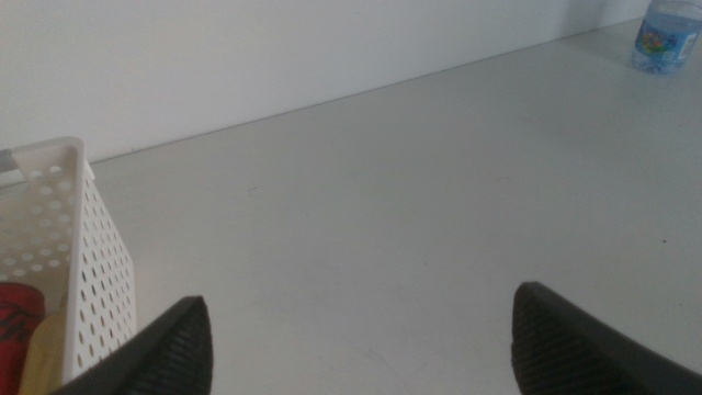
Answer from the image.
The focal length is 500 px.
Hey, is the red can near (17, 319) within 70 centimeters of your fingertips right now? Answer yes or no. Yes.
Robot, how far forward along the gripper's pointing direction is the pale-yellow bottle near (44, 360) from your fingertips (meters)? 0.183 meters.
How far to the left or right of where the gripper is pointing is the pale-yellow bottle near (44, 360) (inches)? 8.5 inches to the left to line up with the pale-yellow bottle near (44, 360).
